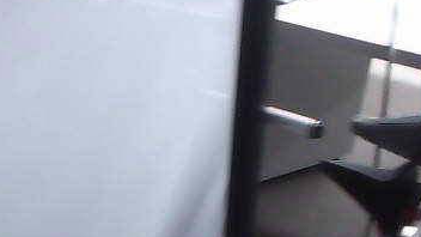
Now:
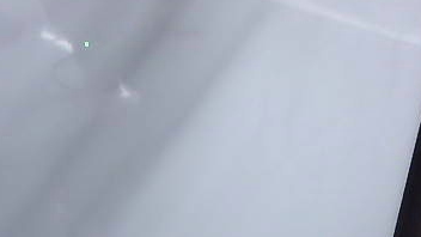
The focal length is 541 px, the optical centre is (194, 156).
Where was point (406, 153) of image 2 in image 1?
[224, 116]
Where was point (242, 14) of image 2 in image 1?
out of view
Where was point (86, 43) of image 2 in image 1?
out of view
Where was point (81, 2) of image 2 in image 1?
out of view
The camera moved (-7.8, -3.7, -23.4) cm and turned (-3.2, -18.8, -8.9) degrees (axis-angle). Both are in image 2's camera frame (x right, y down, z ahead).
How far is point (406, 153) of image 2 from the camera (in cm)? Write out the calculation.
In image 1: (224, 116)
Lens distortion: small
With the camera's turn undone = (224, 116) rotated by (3.2, 18.8, 8.9) degrees = (421, 101)
Disparity in y = 101 - 153 = -52 px
Pixels from centre = 101 - 156 = -55 px
Depth = (focal length * move down - pixels from centre * move ahead) / disparity = (541 * (-3.7) - (-55) * (-23.4)) / (-52) = (-2001.7 - 1287) / (-52) = -3288.7 / (-52) = 63.2 cm
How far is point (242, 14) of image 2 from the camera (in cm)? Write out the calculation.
In image 1: out of view, so can't triangulate
Estimated depth ≈ 37.2 cm
